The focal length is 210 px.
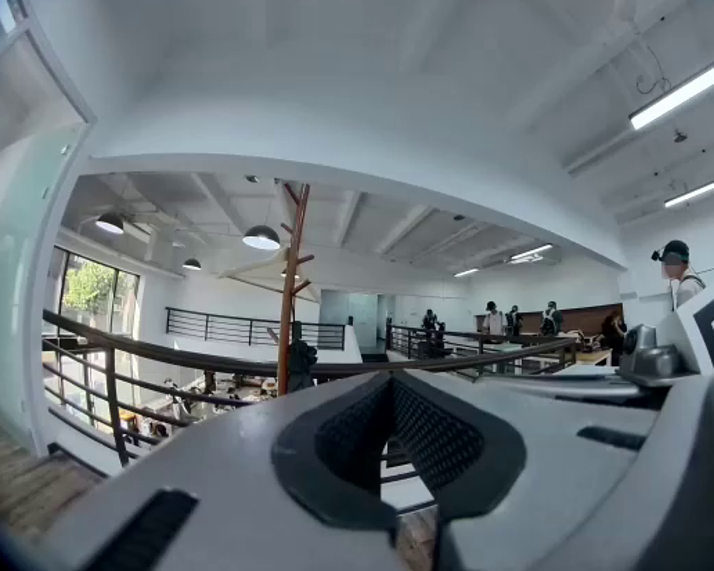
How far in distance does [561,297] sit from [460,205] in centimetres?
535.0

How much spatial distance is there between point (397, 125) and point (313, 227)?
4.06 m

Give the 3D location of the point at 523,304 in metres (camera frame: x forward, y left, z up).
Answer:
(4.968, -4.819, -0.651)

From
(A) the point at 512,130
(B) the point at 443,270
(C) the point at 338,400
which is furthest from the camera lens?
(B) the point at 443,270

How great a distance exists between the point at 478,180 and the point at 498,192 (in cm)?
25.5

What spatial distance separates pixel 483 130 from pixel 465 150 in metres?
0.58

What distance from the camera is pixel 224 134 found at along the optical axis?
1.14 m

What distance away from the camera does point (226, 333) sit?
5.98 m

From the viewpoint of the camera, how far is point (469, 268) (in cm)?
585.1

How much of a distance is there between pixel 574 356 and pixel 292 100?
148.59 inches

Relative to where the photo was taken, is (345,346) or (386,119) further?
(345,346)

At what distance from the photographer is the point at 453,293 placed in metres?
6.57

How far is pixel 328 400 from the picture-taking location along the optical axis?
81 mm

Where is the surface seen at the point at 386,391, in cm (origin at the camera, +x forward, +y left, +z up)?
(9.9, -1.4, -5.4)

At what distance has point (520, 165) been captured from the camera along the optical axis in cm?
172.2

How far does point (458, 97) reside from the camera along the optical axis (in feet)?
5.31

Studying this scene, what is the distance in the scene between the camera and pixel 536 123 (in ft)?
5.09

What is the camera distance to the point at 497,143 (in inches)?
66.66

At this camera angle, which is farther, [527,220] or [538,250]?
[538,250]

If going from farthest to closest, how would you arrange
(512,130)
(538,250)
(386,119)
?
(538,250) → (512,130) → (386,119)

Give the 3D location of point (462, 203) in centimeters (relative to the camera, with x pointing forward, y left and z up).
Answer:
(147.0, -84.4, 65.9)

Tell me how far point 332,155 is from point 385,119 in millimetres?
645
